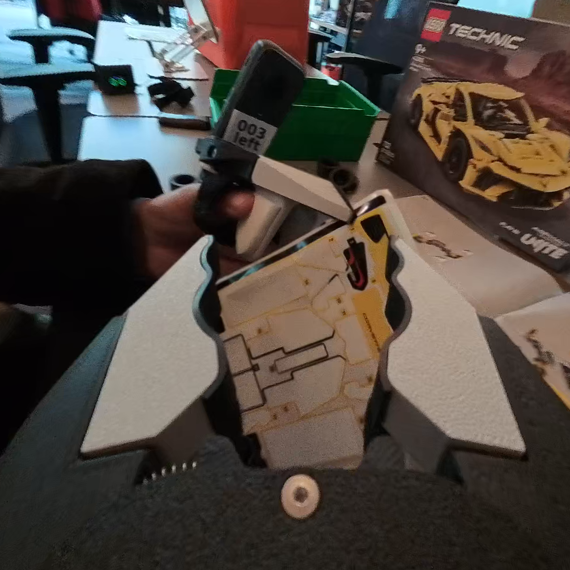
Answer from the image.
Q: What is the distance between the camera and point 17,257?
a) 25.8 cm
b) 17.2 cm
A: a
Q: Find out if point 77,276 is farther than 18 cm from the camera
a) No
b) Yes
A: b
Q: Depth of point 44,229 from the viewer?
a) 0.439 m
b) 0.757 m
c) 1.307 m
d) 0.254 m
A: d
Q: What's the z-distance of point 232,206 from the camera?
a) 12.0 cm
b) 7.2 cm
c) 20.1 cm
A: c
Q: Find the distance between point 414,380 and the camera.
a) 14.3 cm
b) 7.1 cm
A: b
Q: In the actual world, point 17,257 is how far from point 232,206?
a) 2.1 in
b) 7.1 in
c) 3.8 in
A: b
